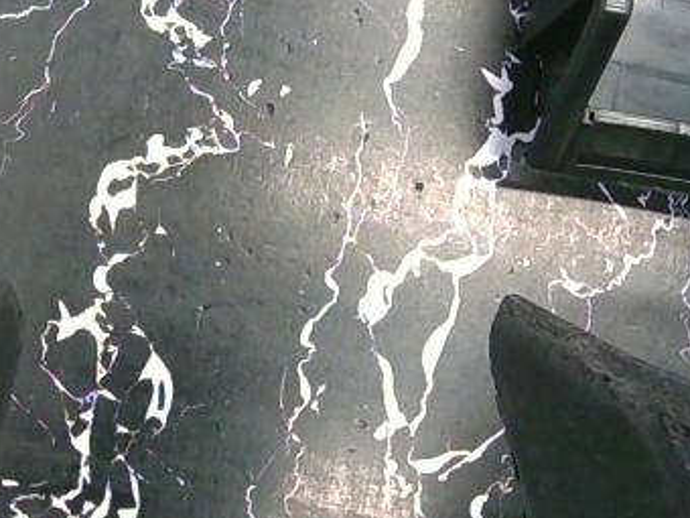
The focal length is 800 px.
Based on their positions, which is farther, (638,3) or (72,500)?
(638,3)

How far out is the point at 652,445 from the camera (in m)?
0.093

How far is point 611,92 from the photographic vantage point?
310mm

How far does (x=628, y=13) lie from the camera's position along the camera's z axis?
0.233 meters

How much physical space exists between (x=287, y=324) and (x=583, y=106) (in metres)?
0.128

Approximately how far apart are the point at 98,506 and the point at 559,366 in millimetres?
223

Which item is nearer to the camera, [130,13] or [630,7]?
[630,7]

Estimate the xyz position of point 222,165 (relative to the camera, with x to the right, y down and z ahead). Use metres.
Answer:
(-0.047, -0.035, 0.297)

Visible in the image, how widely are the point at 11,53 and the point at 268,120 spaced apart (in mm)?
103

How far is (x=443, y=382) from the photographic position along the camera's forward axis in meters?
0.304

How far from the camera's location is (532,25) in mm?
295

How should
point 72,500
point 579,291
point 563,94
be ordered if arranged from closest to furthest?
point 563,94 → point 72,500 → point 579,291

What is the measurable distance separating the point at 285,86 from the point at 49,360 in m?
0.136

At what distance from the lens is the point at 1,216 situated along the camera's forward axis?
289mm

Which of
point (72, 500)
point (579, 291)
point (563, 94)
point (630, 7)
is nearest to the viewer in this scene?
point (630, 7)

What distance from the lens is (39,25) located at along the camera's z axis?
11.46 inches

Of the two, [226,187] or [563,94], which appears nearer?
[563,94]

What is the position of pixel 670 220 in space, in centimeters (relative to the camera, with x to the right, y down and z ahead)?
(12.3, -1.5, 31.5)

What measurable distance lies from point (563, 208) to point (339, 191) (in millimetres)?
85

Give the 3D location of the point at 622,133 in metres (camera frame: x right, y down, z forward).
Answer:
(0.089, -0.041, 0.266)

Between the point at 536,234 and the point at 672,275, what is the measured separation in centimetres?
5.4

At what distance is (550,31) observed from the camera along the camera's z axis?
11.12 inches

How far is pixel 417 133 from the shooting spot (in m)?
0.305
